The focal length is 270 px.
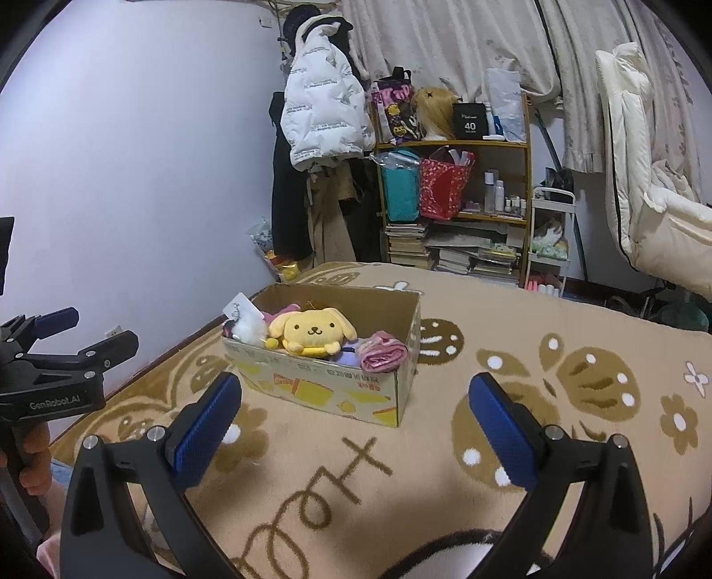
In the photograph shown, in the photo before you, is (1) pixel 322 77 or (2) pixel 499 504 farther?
(1) pixel 322 77

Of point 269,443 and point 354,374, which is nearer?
point 354,374

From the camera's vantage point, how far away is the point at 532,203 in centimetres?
87.9

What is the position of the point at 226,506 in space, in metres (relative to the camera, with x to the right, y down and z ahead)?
(-0.149, 0.244, 0.221)

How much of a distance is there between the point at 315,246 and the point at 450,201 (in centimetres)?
68.3

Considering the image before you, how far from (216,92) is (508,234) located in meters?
1.572

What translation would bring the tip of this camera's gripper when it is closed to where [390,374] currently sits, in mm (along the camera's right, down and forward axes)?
(33, 40, 126)

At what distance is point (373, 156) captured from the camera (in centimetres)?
108.3

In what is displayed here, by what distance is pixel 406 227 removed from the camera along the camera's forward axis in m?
1.228

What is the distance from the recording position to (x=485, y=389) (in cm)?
9.2

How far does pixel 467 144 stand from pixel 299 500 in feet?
3.970

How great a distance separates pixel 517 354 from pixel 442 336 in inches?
5.16

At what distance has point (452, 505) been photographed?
0.209m

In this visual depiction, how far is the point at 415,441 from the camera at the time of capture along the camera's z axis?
0.290 m

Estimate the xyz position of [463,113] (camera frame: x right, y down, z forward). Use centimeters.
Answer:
(44.1, -74.4, 88.2)

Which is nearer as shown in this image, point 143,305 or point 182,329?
point 143,305

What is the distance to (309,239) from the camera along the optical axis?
1.309 meters

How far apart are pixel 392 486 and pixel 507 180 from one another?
1314 mm

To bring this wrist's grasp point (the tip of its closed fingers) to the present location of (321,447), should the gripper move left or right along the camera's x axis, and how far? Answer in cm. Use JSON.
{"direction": "left", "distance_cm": 4.2}

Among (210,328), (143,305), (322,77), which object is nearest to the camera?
(322,77)

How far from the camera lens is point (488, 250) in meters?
1.125

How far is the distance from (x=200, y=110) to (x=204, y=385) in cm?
124.9

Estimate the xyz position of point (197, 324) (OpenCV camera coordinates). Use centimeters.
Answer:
(-79.5, 14.5, 121.4)

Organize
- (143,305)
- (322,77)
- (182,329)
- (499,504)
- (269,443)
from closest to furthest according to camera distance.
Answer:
(499,504) → (269,443) → (322,77) → (143,305) → (182,329)

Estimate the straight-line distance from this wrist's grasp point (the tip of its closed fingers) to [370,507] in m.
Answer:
0.209

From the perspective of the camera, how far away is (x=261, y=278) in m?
1.471

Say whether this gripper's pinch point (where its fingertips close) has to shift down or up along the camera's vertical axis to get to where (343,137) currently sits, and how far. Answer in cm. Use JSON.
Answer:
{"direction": "up", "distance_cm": 61.8}
